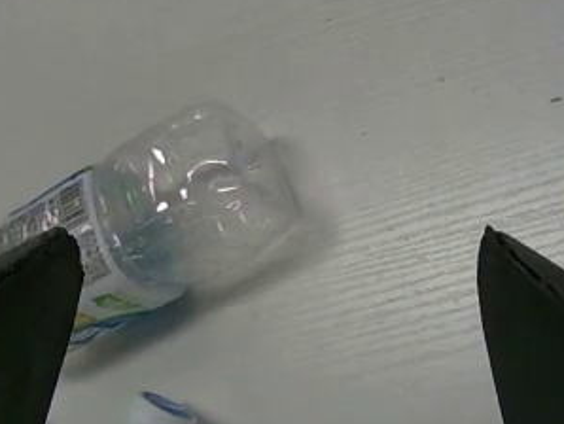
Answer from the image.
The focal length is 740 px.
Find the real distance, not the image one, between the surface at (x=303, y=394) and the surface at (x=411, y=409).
Looks like 49 mm.
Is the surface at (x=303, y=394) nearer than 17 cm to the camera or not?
nope
